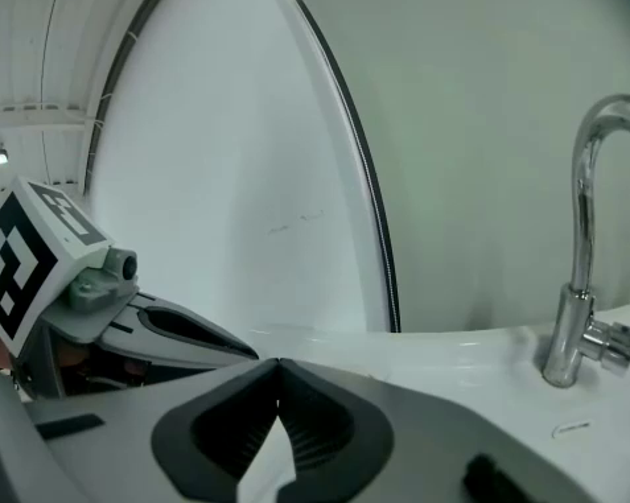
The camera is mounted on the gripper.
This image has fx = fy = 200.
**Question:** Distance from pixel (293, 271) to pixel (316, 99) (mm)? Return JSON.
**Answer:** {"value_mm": 288}

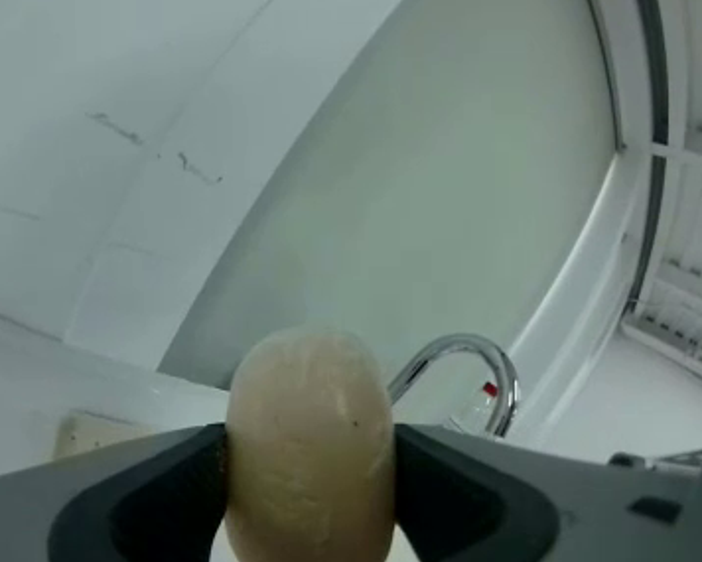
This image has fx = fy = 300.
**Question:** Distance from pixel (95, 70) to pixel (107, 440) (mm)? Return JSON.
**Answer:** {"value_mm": 300}

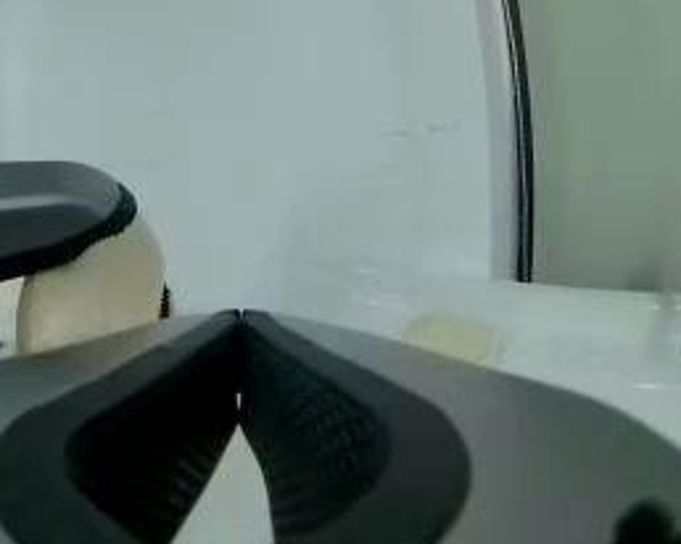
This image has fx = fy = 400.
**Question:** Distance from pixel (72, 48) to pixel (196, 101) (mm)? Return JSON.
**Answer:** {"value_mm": 760}

